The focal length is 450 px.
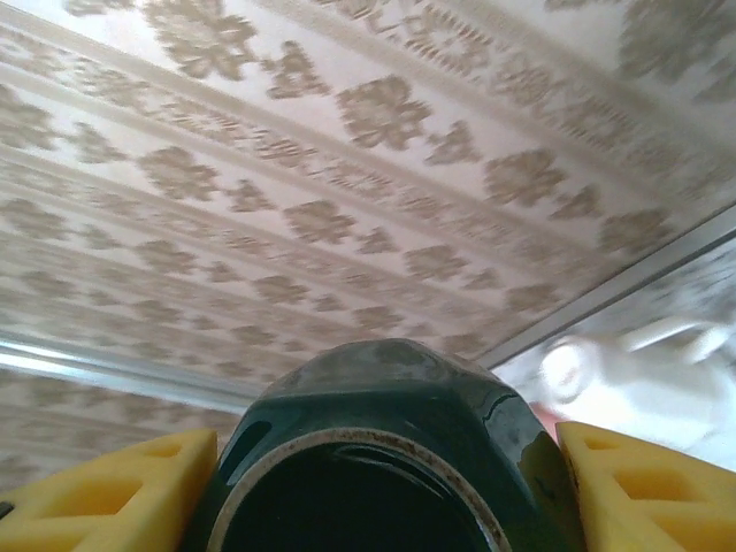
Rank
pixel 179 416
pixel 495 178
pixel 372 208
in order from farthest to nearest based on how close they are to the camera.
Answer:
pixel 179 416 > pixel 372 208 > pixel 495 178

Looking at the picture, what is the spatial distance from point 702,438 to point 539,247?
0.21m

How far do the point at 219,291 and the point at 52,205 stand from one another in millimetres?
198

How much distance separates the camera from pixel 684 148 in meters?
0.35

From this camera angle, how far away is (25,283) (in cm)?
57.2

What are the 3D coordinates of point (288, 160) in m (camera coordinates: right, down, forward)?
(-0.072, -0.099, 0.386)

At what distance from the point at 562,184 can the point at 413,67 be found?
0.17 metres

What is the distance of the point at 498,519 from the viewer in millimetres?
63

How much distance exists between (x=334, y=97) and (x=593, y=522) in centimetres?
32.0

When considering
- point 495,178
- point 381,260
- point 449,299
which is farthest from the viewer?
point 449,299

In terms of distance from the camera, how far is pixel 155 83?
33.1 centimetres

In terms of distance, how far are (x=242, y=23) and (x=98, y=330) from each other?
1.847 ft

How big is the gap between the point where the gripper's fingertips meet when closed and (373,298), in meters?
0.46

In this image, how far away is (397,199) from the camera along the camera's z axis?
1.363ft

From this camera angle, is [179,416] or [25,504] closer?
[25,504]

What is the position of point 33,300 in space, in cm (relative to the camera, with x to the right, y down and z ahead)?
(-46.2, 3.4, 60.7)

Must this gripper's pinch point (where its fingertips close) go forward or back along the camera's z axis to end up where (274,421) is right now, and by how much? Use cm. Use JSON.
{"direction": "back", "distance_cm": 2.1}

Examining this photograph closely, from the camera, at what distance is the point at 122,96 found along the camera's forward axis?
34.0 cm

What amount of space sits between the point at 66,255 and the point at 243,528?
1.860ft

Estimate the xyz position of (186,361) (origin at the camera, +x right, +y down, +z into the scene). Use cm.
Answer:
(-31.1, 14.5, 75.4)

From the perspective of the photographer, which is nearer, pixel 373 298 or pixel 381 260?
pixel 381 260

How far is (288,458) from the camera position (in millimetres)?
68

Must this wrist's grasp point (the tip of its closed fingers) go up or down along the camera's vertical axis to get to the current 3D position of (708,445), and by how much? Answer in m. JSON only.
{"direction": "down", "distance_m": 0.092}

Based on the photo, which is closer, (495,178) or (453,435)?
(453,435)

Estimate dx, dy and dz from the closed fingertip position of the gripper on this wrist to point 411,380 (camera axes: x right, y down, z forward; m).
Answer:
(0.005, -0.018, -0.018)

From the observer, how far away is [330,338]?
65.3cm

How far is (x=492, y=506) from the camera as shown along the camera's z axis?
0.06 m
